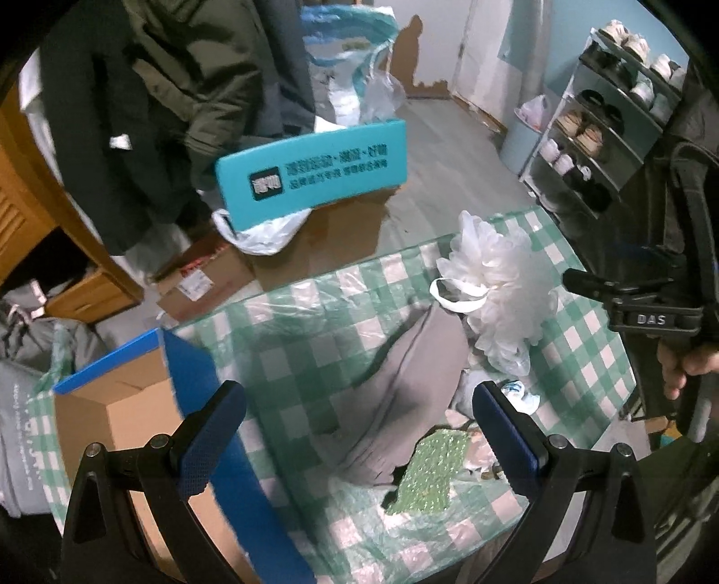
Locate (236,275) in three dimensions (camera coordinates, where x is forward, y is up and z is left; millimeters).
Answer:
(682, 71, 322)

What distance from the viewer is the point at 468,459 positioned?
0.248m

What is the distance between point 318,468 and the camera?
0.251 meters

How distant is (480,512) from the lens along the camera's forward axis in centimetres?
23.0

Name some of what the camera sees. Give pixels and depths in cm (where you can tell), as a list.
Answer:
- white mesh bath pouf (503, 287)
- shoe rack (606, 126)
- grey cloth (414, 391): 24.6 cm
- green checked tablecloth (314, 324): 32.1 cm

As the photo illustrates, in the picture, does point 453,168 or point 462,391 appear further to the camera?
point 453,168

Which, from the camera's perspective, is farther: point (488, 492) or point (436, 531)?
point (488, 492)

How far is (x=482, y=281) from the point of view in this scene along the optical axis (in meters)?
0.268

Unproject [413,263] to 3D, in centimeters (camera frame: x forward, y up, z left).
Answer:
(35.9, 5.1, -7.4)

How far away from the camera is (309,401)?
0.285m

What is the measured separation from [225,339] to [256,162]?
0.269 metres

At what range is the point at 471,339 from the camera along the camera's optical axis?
33.9cm

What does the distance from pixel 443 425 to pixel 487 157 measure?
1.295 metres

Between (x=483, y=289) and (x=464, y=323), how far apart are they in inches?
3.52

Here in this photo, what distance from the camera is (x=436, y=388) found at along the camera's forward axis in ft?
0.846

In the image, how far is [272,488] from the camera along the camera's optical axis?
9.28 inches

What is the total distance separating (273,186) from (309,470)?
0.407 m

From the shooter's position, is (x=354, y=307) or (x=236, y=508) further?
(x=354, y=307)
